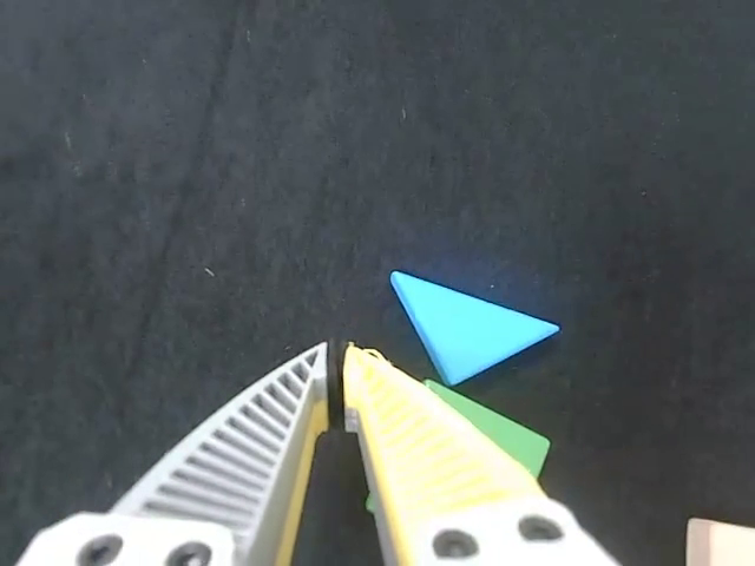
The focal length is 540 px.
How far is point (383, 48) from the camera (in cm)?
16.9
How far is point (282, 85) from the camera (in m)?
0.165
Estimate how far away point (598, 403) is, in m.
0.143
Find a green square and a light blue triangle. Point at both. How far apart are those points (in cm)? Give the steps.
Green square: pixel (527, 447), depth ≈ 13.7 cm
Light blue triangle: pixel (467, 333), depth ≈ 14.1 cm
Difference across the image ≈ 3.2 cm
Depth difference = 14.1 - 13.7 = 0.4 cm
Straight-line distance = sqrt(difference across the image^2 + depth difference^2) = sqrt(3.2^2 + 0.4^2) = 3.2 cm
